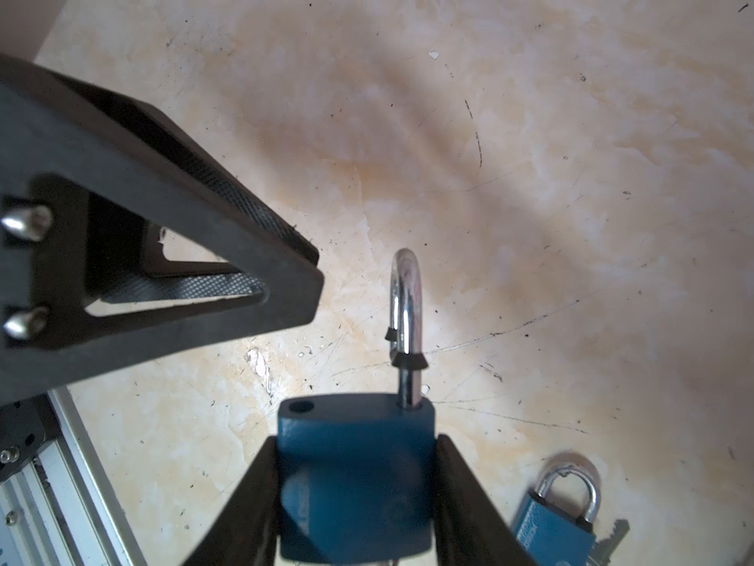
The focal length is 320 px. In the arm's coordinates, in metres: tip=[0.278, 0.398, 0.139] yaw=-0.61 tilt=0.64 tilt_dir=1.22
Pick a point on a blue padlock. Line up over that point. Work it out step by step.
Blue padlock: pixel (356, 489)
Spot straight below the gripper: (345, 457)
Error right in the image ≈ 0.005 m
Error up in the image ≈ -0.004 m
Image right, in the arm's axes = (cos(yaw), sin(yaw)) = (cos(-0.61), sin(-0.61)) = (0.820, -0.573)
Image up, in the arm's axes = (-sin(yaw), cos(yaw)) = (0.573, 0.820)
Move = error right · image right + error up · image up = 0.005 · (0.820, -0.573) + (-0.004) · (0.573, 0.820) = (0.002, -0.006) m
Goal = tip + move = (0.278, 0.398) + (0.002, -0.006) = (0.280, 0.392) m
Distance to move = √(0.002² + (-0.006)²) = 0.006 m
Lined up before moving (within 0.02 m)? 0.006 < 0.02, so yes
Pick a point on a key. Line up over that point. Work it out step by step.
Key: pixel (616, 538)
Spot straight below the gripper: (345, 457)
Error right in the image ≈ 0.136 m
Error up in the image ≈ -0.079 m
Image right, in the arm's axes = (cos(yaw), sin(yaw)) = (cos(-0.61), sin(-0.61)) = (0.820, -0.573)
Image up, in the arm's axes = (-sin(yaw), cos(yaw)) = (0.573, 0.820)
Move = error right · image right + error up · image up = 0.136 · (0.820, -0.573) + (-0.079) · (0.573, 0.820) = (0.066, -0.143) m
Goal = tip + move = (0.278, 0.398) + (0.066, -0.143) = (0.344, 0.255) m
Distance to move = √(0.066² + (-0.143)²) = 0.157 m
Lined up before moving (within 0.02 m)? 0.157 ≥ 0.02, so no
